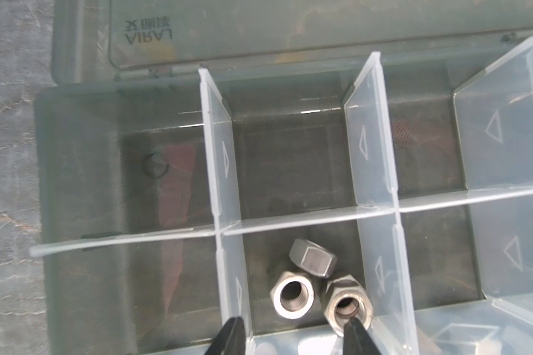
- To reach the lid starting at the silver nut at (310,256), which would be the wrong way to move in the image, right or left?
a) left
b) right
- b
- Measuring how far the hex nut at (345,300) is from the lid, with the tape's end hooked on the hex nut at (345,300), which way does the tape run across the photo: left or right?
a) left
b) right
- a
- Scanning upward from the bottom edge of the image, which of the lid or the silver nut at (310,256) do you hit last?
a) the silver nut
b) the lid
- b
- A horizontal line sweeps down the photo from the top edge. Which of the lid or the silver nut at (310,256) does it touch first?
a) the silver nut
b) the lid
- b
